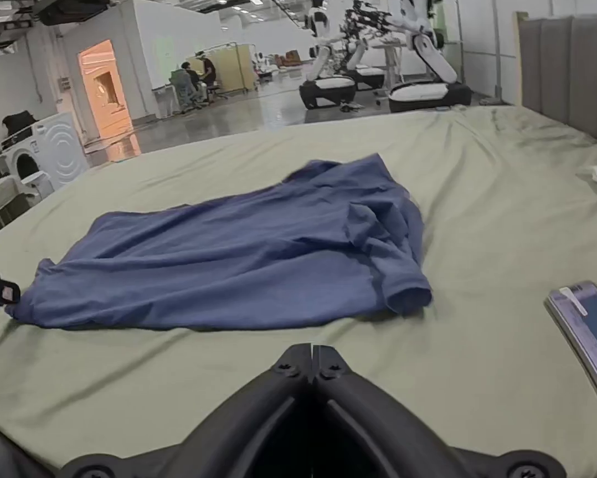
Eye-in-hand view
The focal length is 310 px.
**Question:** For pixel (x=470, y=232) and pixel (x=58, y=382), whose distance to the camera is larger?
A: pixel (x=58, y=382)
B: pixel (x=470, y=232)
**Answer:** B

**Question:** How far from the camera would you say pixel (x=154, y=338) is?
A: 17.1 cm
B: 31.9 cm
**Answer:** B

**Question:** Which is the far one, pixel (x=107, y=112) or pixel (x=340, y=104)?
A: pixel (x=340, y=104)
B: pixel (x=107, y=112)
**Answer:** B

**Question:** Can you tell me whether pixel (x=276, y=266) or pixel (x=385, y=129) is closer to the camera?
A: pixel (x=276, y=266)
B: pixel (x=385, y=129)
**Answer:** A

